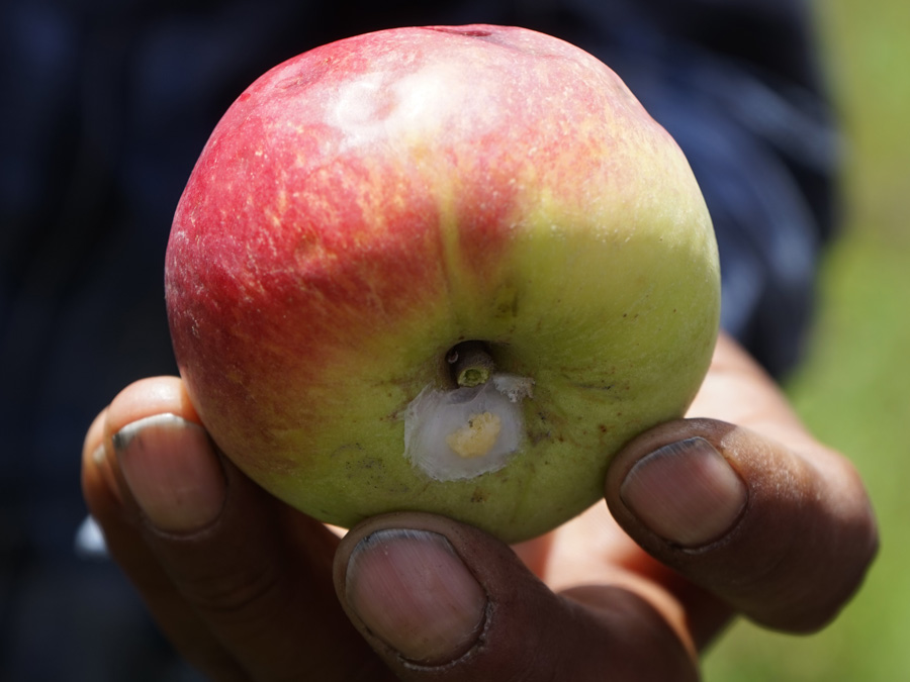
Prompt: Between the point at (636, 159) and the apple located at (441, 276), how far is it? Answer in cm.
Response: approx 2.9 cm

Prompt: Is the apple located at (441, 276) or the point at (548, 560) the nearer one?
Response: I'd say the apple located at (441, 276).

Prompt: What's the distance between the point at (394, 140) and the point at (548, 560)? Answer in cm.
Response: The distance is about 9.8 cm.

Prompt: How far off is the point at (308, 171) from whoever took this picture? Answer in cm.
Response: I'd estimate 17.1 cm.

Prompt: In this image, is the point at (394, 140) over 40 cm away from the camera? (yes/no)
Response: No

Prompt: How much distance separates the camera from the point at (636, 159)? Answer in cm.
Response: Looks like 17.6 cm.

